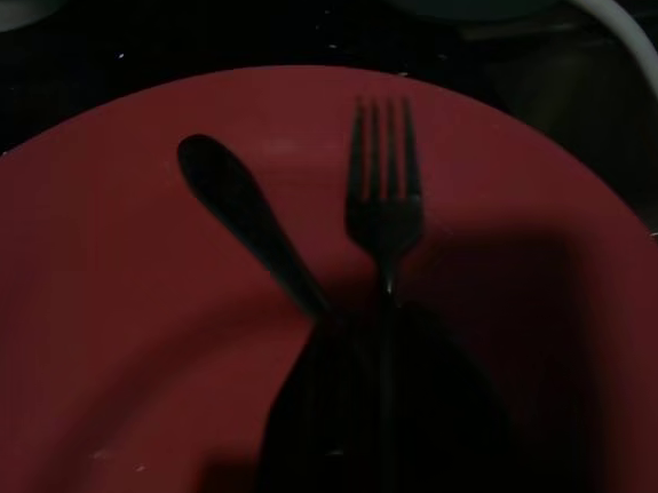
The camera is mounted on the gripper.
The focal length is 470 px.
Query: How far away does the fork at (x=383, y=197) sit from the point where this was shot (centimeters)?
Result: Roughly 12.7 cm.
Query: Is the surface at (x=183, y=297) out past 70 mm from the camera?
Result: Yes.
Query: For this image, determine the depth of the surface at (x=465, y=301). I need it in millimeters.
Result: Roughly 131 mm.
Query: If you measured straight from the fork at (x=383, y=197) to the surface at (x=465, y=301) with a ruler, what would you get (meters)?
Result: Roughly 0.038 m.
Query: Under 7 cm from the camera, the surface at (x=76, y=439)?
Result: No.
